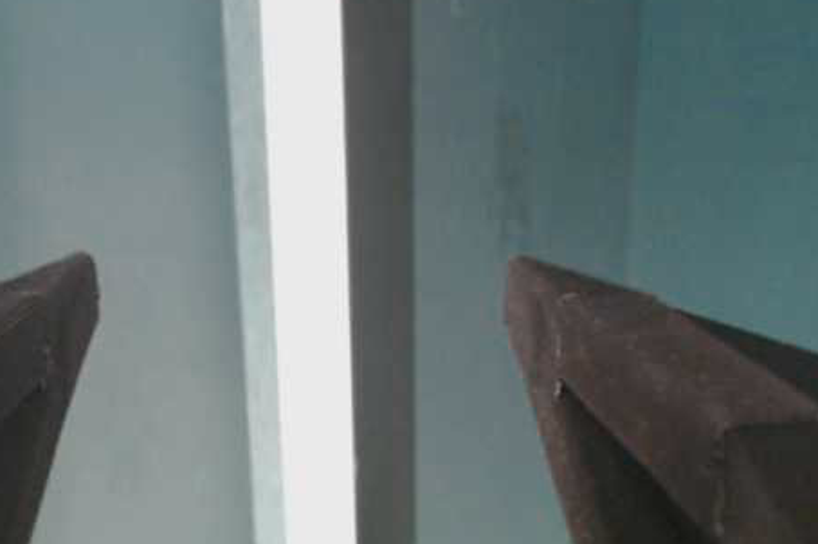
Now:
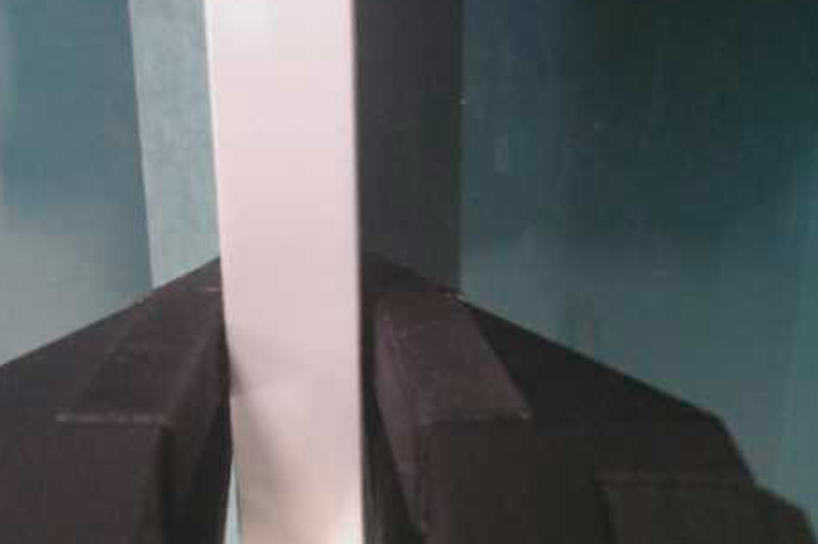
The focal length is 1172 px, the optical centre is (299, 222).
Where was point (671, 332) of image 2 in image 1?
[565, 112]
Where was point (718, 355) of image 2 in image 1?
[597, 128]
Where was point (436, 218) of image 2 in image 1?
[410, 33]
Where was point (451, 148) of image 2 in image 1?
out of view
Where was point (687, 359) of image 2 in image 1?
[577, 131]
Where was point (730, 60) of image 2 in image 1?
out of view
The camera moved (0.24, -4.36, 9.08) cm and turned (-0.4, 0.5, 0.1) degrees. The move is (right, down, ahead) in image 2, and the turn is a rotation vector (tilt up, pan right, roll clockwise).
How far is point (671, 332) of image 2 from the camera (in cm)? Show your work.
Same point in image 1: (565, 112)
Lens distortion: small
Without the rotation = (565, 112) rotated by (0.4, -0.5, -0.1) degrees = (554, 104)
Shift in y = 104 - 332 = -228 px
Pixels from centre = 104 - 222 = -118 px
Depth = (focal length · move down - pixels from centre · move ahead) / shift = (1172 · (-4.36) - (-118) · 9.08) / (-228) = (-5109.92 - (-1071.44)) / (-228) = -4038.48 / (-228) = 17.7 cm
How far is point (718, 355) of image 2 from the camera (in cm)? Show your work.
Same point in image 1: (597, 128)
Lens distortion: small
Without the rotation = (597, 128) rotated by (0.4, -0.5, -0.1) degrees = (586, 119)
Shift in y = 119 - 355 = -236 px
Pixels from centre = 119 - 222 = -103 px
Depth = (focal length · move down - pixels from centre · move ahead) / shift = (1172 · (-4.36) - (-103) · 9.08) / (-236) = (-5109.92 - (-935.24)) / (-236) = -4174.68 / (-236) = 17.7 cm
